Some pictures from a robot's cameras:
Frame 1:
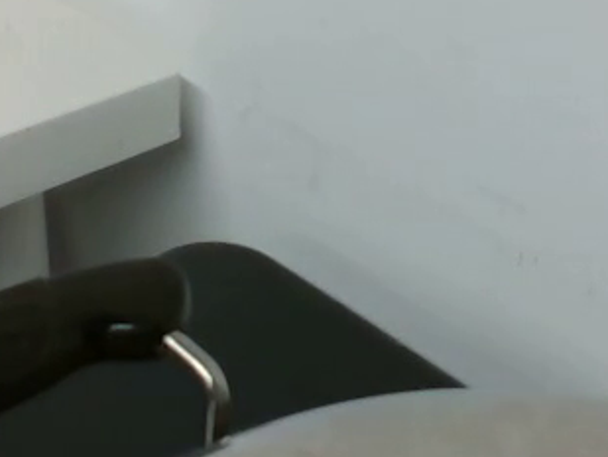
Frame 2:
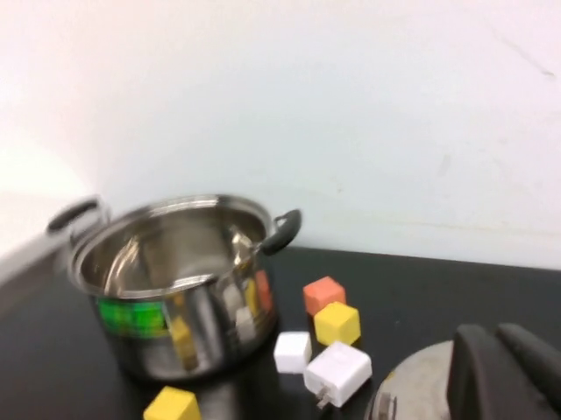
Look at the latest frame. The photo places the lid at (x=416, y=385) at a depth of 18.8 inches.
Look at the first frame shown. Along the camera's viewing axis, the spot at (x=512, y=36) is 15.2 inches out.
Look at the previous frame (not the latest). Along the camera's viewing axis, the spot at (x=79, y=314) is 8.3 inches out.
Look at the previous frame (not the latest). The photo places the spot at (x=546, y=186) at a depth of 15.7 inches.
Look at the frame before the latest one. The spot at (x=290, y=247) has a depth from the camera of 20.1 inches.
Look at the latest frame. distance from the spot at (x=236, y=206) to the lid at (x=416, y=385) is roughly 12.4 inches
